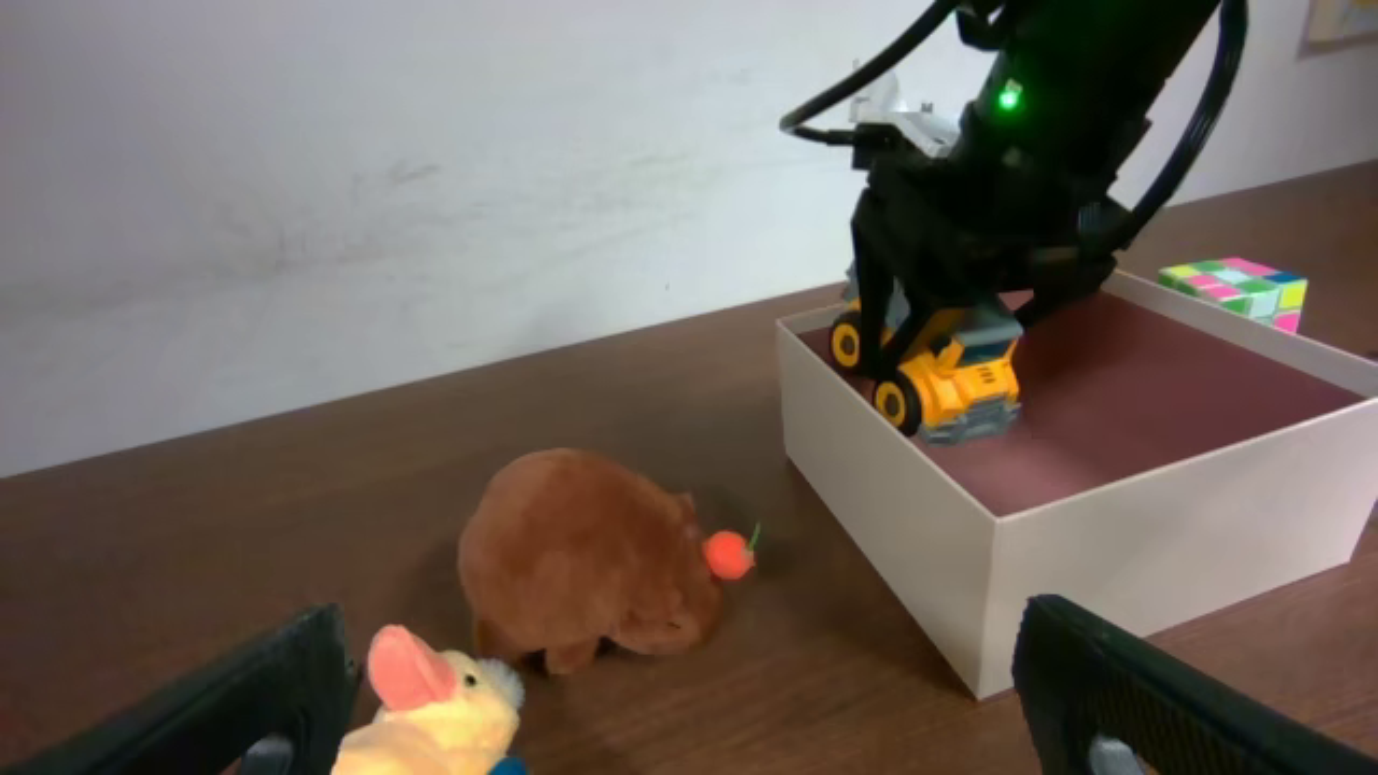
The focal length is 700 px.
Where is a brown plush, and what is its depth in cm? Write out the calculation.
Location: (582, 541)
Opposite edges: (460, 580), (700, 535)
Apparent size = √((700 − 460)² + (580 − 535)²) = 244 px
Physical size ≈ 10.4 cm
Depth = focal length × physical size / apparent size = 700 × 10.4 / 244 = 29.8 cm
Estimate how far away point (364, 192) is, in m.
0.528
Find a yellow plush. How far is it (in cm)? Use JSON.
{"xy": [442, 730], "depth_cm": 24.0}
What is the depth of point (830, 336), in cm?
37.3
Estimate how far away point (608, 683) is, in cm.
30.3
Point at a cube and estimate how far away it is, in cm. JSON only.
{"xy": [1260, 291], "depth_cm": 42.7}
